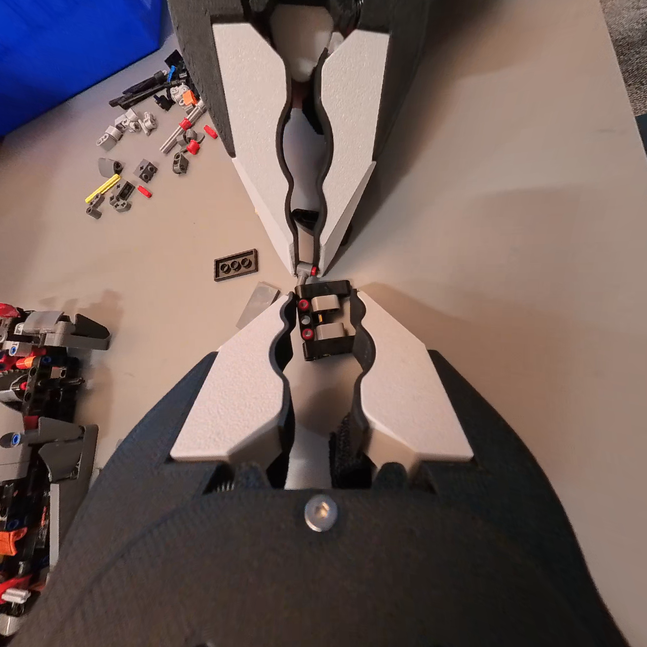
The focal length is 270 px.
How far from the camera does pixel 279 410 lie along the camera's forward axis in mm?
72

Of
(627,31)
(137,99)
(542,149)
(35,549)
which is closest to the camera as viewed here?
(542,149)

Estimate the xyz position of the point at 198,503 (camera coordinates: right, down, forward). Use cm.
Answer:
(-2.3, 3.3, 5.0)

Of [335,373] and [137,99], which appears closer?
[335,373]

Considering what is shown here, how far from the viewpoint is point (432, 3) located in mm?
185

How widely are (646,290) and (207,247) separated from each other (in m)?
0.238

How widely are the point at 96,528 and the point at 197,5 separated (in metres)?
0.153

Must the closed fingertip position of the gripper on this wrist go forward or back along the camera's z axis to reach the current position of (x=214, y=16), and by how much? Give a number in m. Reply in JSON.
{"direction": "back", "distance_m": 0.057}

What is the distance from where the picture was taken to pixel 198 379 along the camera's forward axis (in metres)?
0.082

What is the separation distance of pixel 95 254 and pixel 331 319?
22.1 cm

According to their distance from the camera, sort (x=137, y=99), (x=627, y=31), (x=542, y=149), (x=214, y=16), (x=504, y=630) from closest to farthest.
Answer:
1. (x=504, y=630)
2. (x=214, y=16)
3. (x=542, y=149)
4. (x=137, y=99)
5. (x=627, y=31)

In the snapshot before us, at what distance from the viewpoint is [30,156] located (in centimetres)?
30.7

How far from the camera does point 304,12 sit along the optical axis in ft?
0.350

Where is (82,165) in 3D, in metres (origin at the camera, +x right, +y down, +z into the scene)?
(-0.240, -0.157, 0.270)

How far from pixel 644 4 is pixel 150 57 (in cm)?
152.4

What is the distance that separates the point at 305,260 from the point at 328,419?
94 millimetres

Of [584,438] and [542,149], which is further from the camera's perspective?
[542,149]

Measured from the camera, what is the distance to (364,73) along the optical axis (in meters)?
0.106

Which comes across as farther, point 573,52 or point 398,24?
point 573,52

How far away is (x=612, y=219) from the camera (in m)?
0.125

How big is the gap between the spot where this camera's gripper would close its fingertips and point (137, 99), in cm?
29.3

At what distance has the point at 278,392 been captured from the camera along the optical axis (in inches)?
3.06

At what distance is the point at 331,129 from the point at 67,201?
0.294 meters

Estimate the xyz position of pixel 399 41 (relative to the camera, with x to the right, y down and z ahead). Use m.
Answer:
(0.028, -0.106, 0.102)

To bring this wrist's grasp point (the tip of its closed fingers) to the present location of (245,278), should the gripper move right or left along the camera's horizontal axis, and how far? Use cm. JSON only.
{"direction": "left", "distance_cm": 5.2}

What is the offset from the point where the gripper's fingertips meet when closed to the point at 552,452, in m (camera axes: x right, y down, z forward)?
(0.094, 0.068, -0.040)

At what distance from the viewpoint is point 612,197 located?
0.416ft
